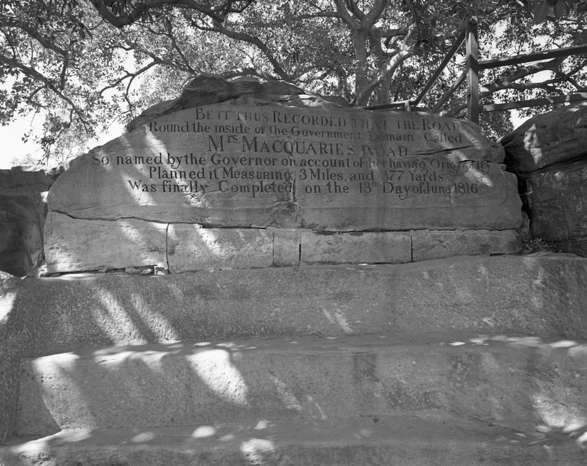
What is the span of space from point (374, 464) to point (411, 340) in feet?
3.18

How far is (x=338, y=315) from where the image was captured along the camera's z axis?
12.9 feet

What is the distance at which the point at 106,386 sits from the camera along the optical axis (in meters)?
3.37

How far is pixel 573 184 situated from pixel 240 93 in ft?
9.52

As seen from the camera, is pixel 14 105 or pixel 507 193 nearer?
pixel 507 193

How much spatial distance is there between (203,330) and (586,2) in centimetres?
345

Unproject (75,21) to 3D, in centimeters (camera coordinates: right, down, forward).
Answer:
(-271, -263, 659)

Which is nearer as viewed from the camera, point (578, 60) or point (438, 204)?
point (438, 204)

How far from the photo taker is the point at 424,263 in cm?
419

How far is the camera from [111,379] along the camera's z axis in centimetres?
338

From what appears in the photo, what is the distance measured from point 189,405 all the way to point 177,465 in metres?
0.44

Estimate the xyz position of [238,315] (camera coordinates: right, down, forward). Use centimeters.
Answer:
(-40, 60, 392)

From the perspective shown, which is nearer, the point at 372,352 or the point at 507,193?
the point at 372,352

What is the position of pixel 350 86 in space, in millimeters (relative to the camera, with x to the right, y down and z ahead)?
(1238, -3206, 11700)

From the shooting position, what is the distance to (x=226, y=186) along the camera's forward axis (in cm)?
430

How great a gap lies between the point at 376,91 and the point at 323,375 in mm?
7345

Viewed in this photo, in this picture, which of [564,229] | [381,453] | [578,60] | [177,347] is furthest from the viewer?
[578,60]

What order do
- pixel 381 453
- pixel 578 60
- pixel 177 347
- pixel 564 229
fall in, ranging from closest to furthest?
pixel 381 453
pixel 177 347
pixel 564 229
pixel 578 60

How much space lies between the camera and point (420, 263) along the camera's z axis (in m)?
4.26

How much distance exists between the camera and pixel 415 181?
15.2 feet

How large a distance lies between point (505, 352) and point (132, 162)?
9.93 feet

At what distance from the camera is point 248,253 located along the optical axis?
423 cm

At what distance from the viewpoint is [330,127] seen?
4618mm
